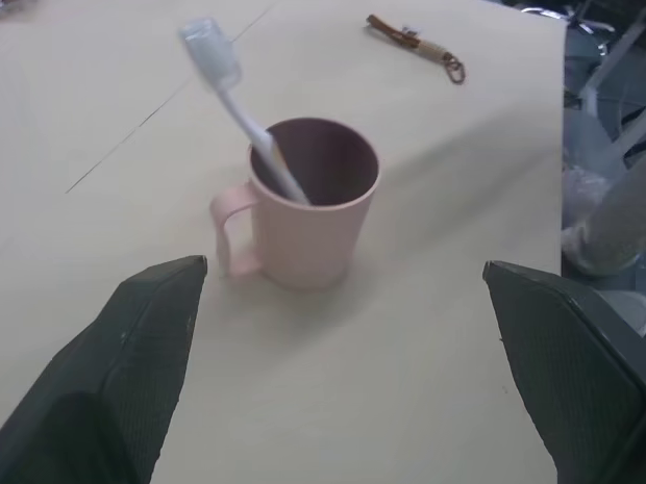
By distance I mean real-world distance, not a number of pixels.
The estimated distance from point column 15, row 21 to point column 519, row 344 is 0.635 meters.
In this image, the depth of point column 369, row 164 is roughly 0.259 meters.
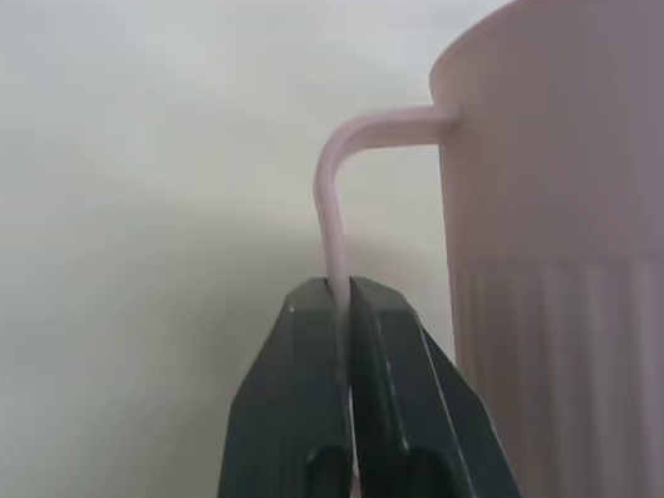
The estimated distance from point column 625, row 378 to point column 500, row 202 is 0.032 meters.
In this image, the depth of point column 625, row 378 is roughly 0.072 meters.
